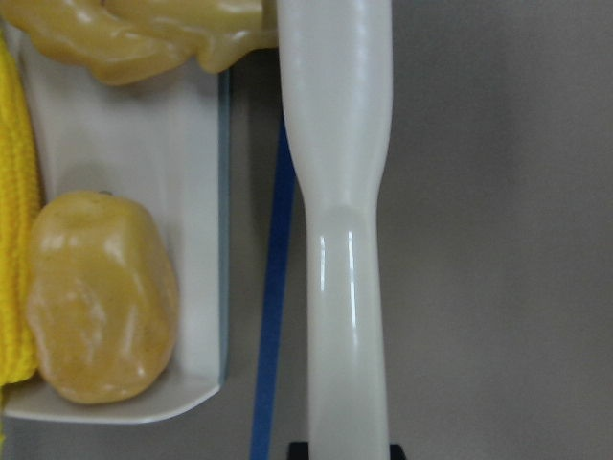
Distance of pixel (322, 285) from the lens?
13.4 centimeters.
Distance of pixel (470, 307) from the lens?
21.1 centimeters.
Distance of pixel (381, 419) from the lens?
13.1 centimeters.
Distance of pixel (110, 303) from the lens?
17.8 centimeters.
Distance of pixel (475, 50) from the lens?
19.7 centimeters.
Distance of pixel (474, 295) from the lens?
21.0 centimeters.
